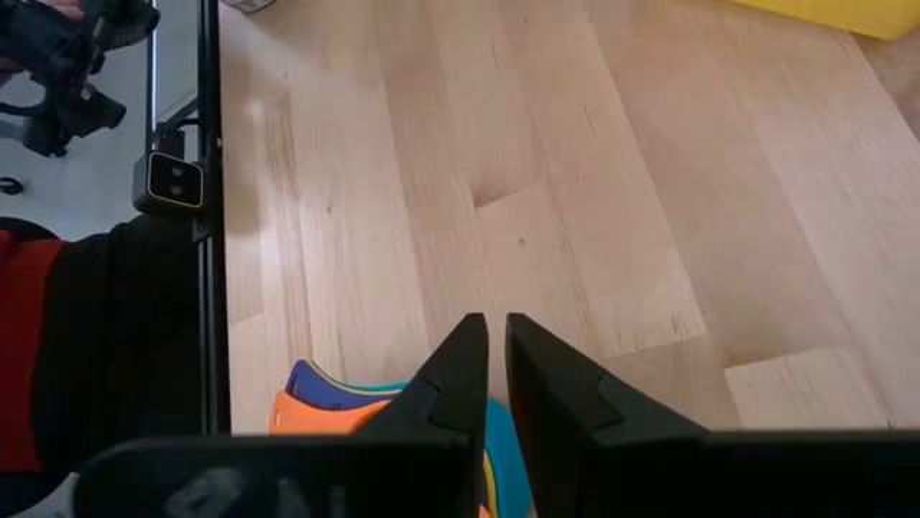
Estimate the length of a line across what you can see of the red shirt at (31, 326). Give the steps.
Actual size ≈ 27.1 cm
Opposite edges: (31, 242), (31, 471)
Size in pixels = 471 - 242 = 229 px
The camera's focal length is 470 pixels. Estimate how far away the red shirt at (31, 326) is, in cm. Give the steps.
Distance = focal length · actual size / size in pixels = 470 · 27.1 / 229 = 55.6 cm
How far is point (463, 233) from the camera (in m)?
0.28
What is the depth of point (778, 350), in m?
0.19
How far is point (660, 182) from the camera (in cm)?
22.5
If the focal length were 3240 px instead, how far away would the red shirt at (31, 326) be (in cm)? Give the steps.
Distance = focal length · actual size / size in pixels = 3240 · 27.1 / 229 = 383.4 cm
